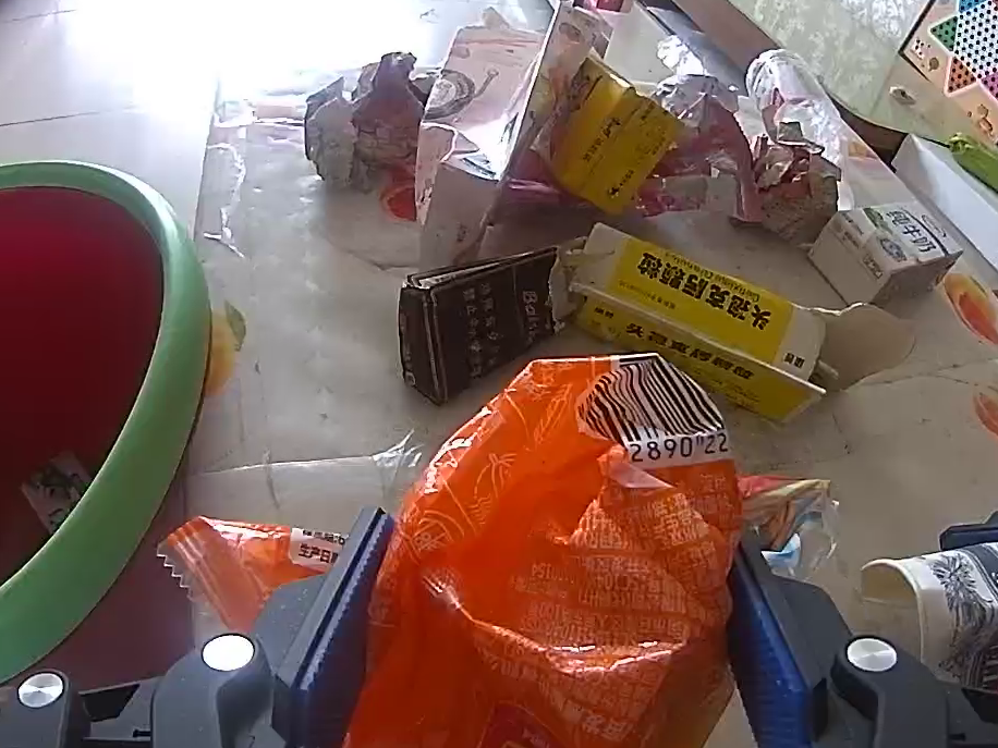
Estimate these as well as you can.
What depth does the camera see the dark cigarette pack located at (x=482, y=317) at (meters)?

0.245

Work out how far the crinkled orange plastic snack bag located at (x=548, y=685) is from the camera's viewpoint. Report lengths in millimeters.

82

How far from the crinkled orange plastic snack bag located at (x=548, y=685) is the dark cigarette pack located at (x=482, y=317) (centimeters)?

17.5

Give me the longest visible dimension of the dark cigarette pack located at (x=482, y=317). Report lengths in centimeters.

6.2

